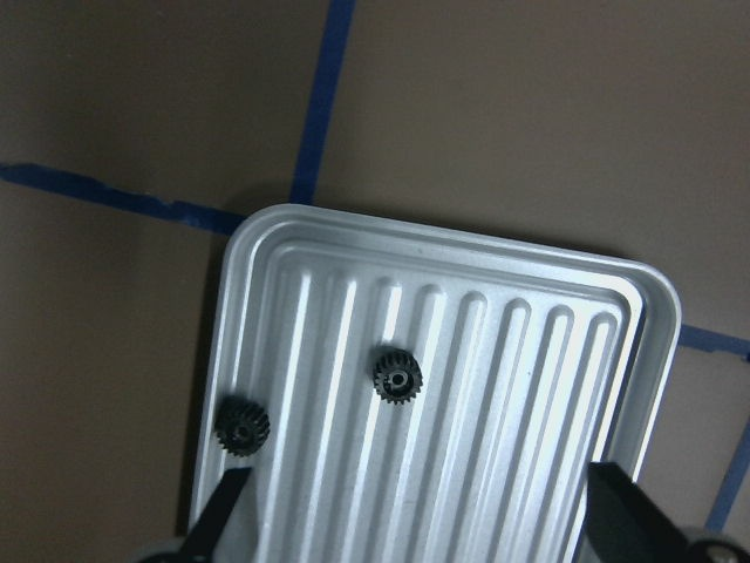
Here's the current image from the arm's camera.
the small black gear at (396, 374) alignment move from the tool axis - left by 4 mm and up by 8 mm
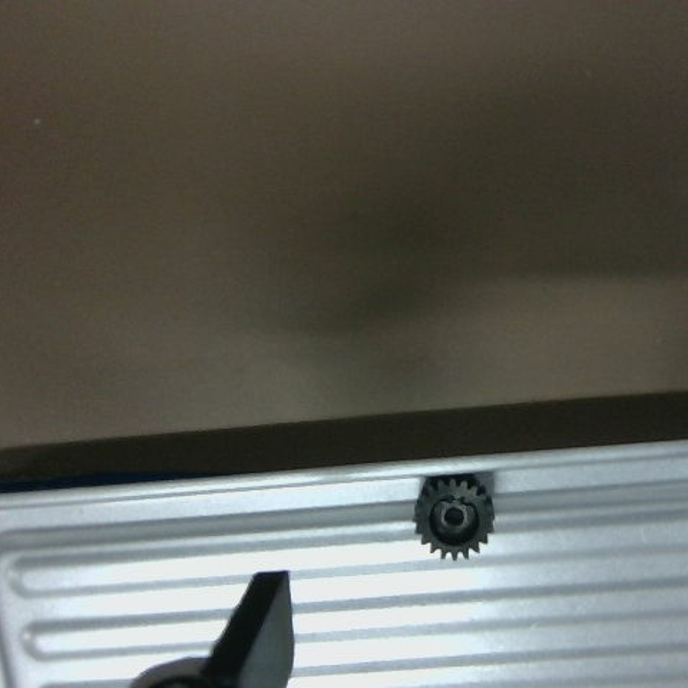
the small black gear alignment move from the tool axis - left by 8 mm and up by 10 mm
